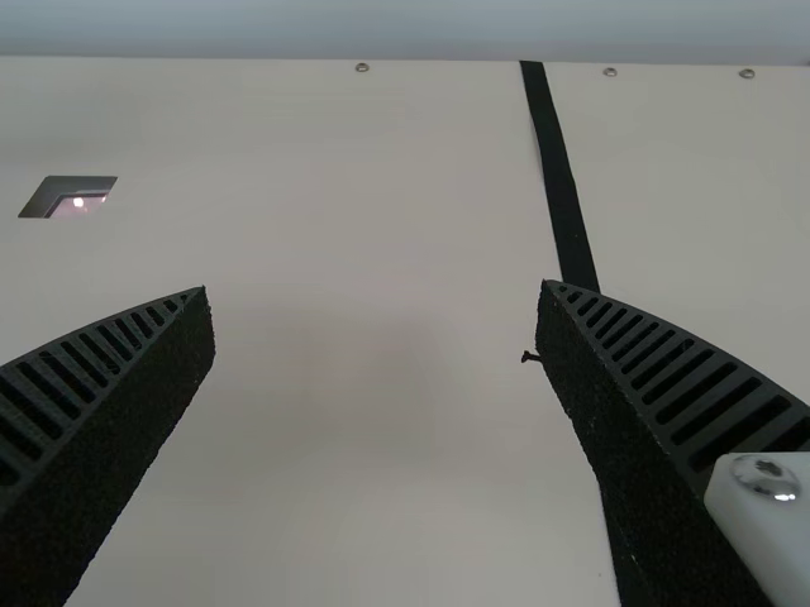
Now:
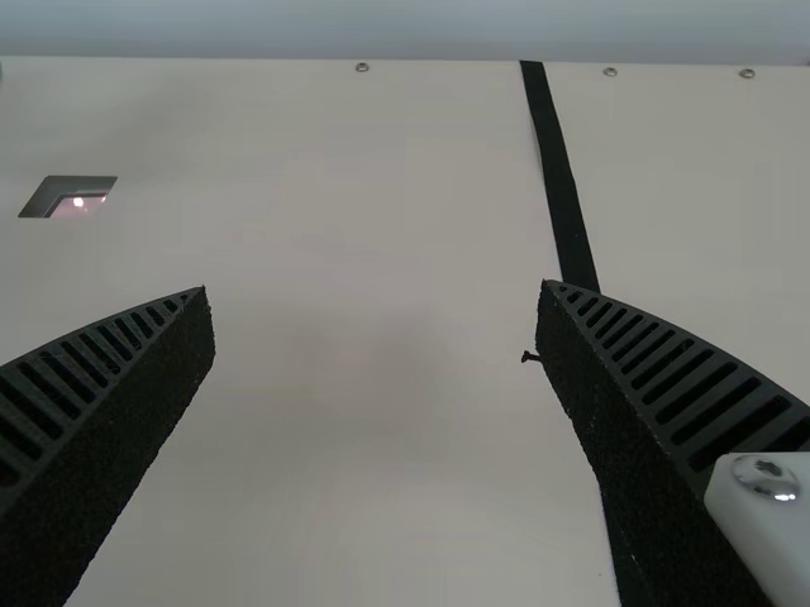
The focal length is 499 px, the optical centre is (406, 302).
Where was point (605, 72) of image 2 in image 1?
[605, 72]
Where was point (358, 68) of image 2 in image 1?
[358, 69]
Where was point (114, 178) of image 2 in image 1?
[114, 179]
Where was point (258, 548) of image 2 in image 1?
[259, 549]
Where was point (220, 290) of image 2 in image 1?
[222, 289]
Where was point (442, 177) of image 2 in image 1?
[442, 178]
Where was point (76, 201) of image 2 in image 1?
[76, 201]
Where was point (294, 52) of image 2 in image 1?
[293, 52]
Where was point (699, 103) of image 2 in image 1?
[699, 103]
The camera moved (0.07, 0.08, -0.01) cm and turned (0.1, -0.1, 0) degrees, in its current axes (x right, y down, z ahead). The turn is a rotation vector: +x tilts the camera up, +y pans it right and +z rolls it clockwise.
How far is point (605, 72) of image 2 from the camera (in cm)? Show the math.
Same point in image 1: (605, 72)
Lens distortion: small
With the camera's turn undone = (605, 72) rotated by (-0.1, 0.1, 0) degrees = (606, 73)
Parallax in x = 606 - 605 = 1 px, too small to triangulate
Estimated depth ≈ 51.5 cm
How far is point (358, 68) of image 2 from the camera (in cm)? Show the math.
Same point in image 1: (358, 69)
Lens distortion: small
With the camera's turn undone = (358, 69) rotated by (-0.1, 0.1, 0) degrees = (359, 70)
Parallax in y = 70 - 68 = 2 px, too small to triangulate
Estimated depth ≈ 51.6 cm
